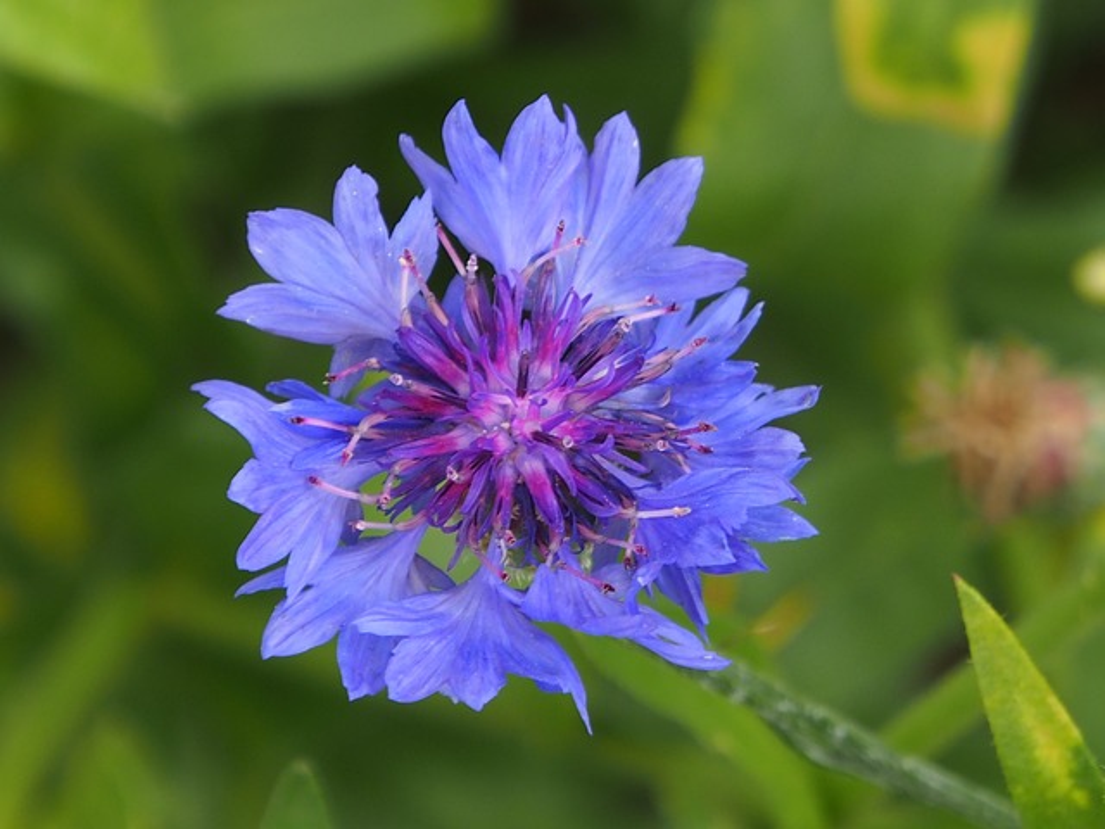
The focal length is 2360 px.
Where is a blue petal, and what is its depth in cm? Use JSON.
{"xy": [468, 646], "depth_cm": 14.3}
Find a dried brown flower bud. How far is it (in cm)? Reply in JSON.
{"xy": [1005, 429], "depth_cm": 22.1}
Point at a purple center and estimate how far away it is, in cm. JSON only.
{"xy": [524, 420], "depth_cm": 15.0}
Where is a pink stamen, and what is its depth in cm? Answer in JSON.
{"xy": [422, 289], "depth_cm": 15.0}
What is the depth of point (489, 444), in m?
0.150
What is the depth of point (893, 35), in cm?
22.1
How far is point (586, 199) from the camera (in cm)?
15.3
